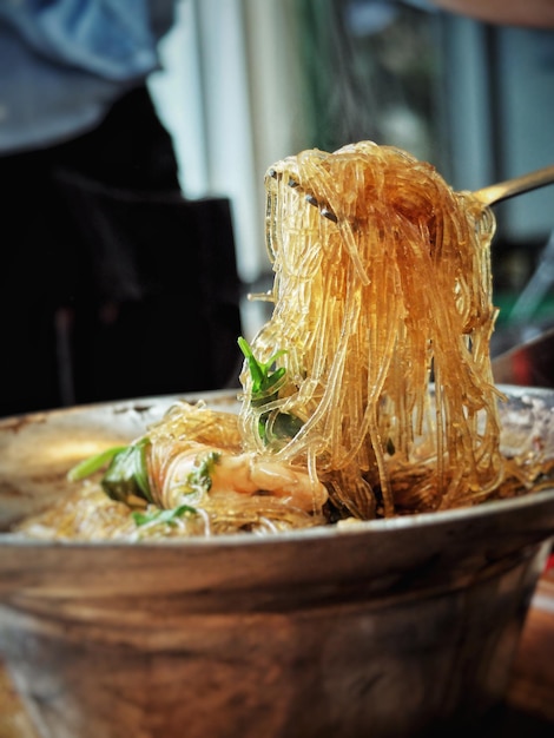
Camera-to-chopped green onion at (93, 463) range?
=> The camera is 21.4 inches from the chopped green onion at (93, 463).
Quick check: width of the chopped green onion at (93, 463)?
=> Probably around 0.3 inches.
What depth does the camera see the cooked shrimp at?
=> Its depth is about 17.8 inches.
